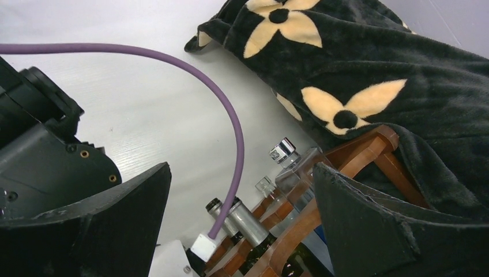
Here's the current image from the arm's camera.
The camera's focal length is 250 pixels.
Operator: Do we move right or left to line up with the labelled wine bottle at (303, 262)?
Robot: Right
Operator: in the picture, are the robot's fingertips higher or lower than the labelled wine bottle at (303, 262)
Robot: Higher
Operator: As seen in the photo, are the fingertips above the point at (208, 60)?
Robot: No
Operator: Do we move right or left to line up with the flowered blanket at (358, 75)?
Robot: Right
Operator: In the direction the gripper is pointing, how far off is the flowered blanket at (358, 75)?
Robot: 20 cm
